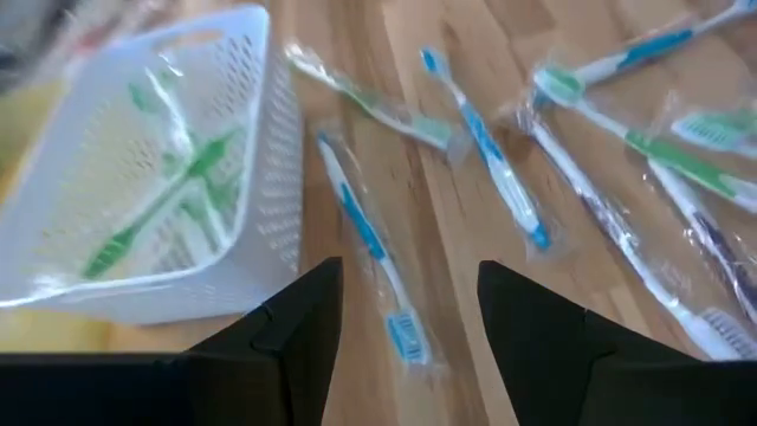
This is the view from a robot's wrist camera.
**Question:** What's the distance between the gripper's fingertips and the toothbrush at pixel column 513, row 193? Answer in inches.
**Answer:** 5.8in.

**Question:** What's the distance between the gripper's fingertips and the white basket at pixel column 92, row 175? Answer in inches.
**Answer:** 10.3in.

